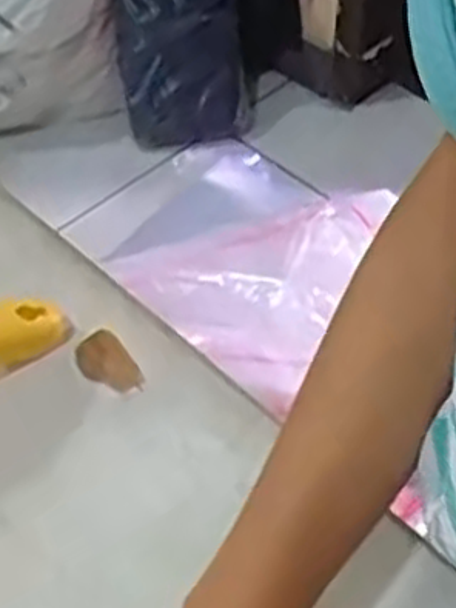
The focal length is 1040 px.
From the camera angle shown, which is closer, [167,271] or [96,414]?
[96,414]

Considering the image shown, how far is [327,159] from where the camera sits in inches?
72.83

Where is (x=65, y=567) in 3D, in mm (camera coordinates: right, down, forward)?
(-61, 98, 401)

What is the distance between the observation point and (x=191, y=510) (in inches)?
16.31

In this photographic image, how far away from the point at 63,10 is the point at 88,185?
11.03 inches

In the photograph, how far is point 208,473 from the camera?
42.4 centimetres

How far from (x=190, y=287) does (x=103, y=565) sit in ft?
1.138

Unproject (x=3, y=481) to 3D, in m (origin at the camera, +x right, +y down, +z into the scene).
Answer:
(-0.089, 0.071, 0.428)

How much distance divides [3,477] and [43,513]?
28 millimetres

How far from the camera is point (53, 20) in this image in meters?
1.637

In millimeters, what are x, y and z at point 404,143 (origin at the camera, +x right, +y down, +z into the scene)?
(330, -299, 1920)

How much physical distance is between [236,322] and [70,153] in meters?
1.086

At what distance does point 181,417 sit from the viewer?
1.451 ft

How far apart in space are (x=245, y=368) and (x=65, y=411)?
0.826ft

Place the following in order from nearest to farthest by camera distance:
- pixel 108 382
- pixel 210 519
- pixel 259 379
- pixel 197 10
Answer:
pixel 210 519
pixel 108 382
pixel 259 379
pixel 197 10

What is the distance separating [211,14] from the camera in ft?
5.559

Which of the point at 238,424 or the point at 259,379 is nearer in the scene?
the point at 238,424

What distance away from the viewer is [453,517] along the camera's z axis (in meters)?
0.305

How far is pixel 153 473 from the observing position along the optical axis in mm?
425

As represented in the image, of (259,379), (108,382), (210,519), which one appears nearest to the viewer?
(210,519)

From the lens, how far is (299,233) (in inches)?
30.57

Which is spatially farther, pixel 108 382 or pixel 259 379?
pixel 259 379

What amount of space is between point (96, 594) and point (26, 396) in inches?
3.92
